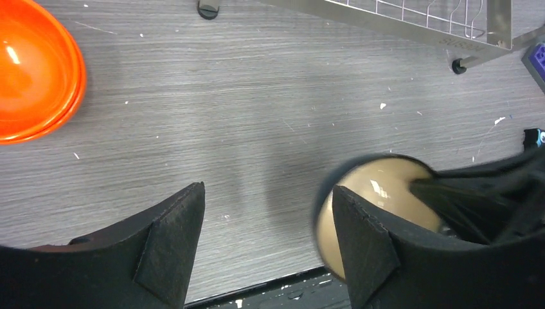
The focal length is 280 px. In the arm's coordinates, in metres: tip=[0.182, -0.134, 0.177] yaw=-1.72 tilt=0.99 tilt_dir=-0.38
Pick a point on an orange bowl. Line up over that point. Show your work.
Orange bowl: pixel (42, 65)
Spot straight below the gripper: (221, 183)
Error right in the image ≈ -0.154 m
Error up in the image ≈ 0.097 m
Image right, in the arm's axes = (cos(yaw), sin(yaw)) = (cos(-1.72), sin(-1.72)) = (-0.149, -0.989)
Image up, in the arm's axes = (-sin(yaw), cos(yaw)) = (0.989, -0.149)
Move = error right × image right + error up × image up = -0.154 × (-0.149, -0.989) + 0.097 × (0.989, -0.149) = (0.119, 0.138) m
Target = tip + move = (0.182, -0.134) + (0.119, 0.138) = (0.301, 0.004) m
Distance to move = √(0.119² + 0.138²) = 0.182 m
Already lined up (within 0.02 m)? 0.182 ≥ 0.02, so no
